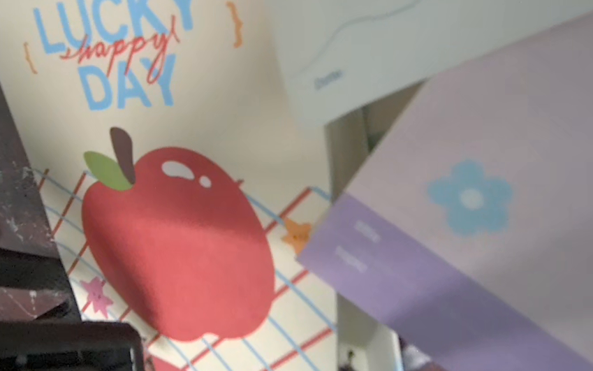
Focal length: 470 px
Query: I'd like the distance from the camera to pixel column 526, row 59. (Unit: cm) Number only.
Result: 8.3
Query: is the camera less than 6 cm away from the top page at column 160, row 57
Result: No.
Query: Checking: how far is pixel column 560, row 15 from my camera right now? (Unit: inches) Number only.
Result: 3.1
